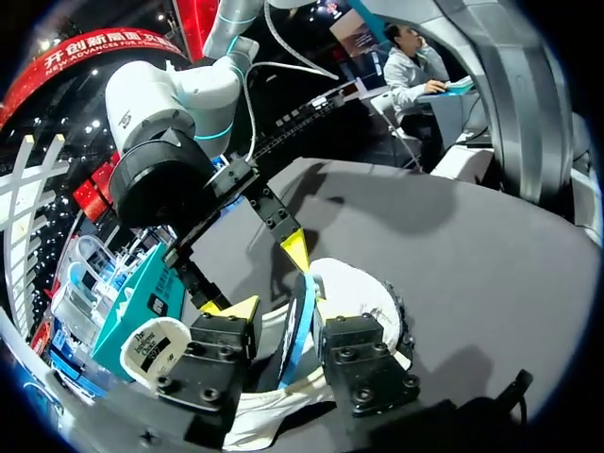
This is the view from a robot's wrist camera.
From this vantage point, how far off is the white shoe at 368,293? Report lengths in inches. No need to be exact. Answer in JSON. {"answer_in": 4}
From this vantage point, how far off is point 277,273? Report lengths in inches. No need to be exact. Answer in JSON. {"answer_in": 13}
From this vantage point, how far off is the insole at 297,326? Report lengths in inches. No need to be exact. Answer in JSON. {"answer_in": 3}
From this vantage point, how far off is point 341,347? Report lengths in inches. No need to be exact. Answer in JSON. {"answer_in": 3}
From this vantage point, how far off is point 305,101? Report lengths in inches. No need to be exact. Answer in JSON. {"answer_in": 87}
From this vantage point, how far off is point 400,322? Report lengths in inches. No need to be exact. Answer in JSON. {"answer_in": 5}
